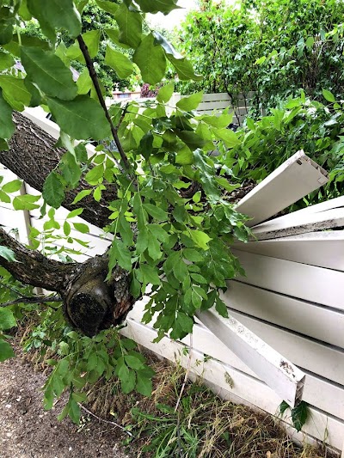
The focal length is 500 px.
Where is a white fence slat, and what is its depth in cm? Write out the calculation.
Position in the image: (257, 356)
Edges: (205, 311), (301, 393)
Size in the image = √((301 − 205)² + (393 − 311)²) = 126 px
Actual size ≈ 44.7 cm
Depth = focal length × actual size / size in the image = 500 × 44.7 / 126 = 177.4 cm
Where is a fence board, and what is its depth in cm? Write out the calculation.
Position in the image: (282, 188)
Edges: (245, 213), (317, 165)
Size in the image = √((317 − 245)² + (213 − 165)²) = 87 px
Actual size ≈ 33.3 cm
Depth = focal length × actual size / size in the image = 500 × 33.3 / 87 = 191.4 cm
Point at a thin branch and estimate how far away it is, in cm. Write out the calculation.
Position in the image: (101, 99)
Edges: (79, 35), (127, 169)
Size in the image = √((127 − 79)² + (169 − 35)²) = 142 px
Actual size ≈ 30.9 cm
Depth = focal length × actual size / size in the image = 500 × 30.9 / 142 = 108.8 cm
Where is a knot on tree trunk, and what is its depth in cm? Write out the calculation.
Position in the image: (97, 297)
Edges: (82, 331), (117, 266)
Size in the image = √((117 − 82)² + (331 − 266)²) = 74 px
Actual size ≈ 27.9 cm
Depth = focal length × actual size / size in the image = 500 × 27.9 / 74 = 188.5 cm
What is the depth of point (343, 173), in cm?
219.2
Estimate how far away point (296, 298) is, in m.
2.408
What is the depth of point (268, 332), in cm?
259.6
